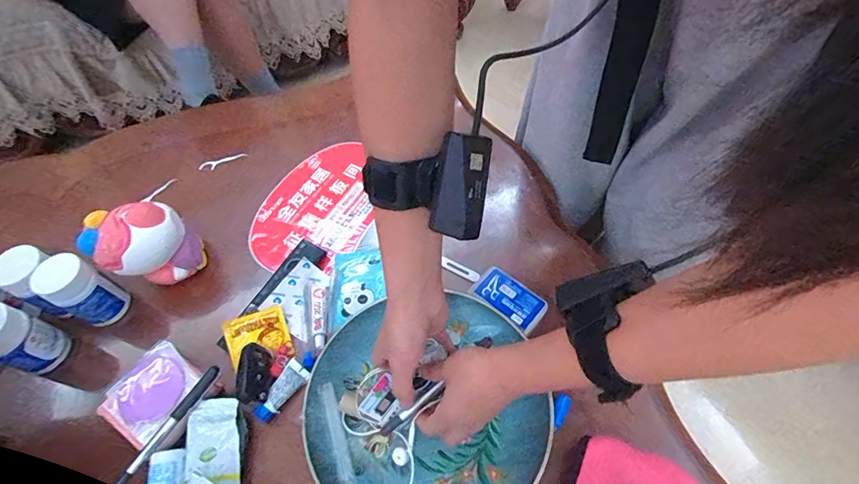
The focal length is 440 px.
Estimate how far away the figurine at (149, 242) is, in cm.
53.3
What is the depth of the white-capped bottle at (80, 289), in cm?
51.2
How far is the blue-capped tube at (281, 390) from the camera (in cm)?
46.8
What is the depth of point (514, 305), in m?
0.49
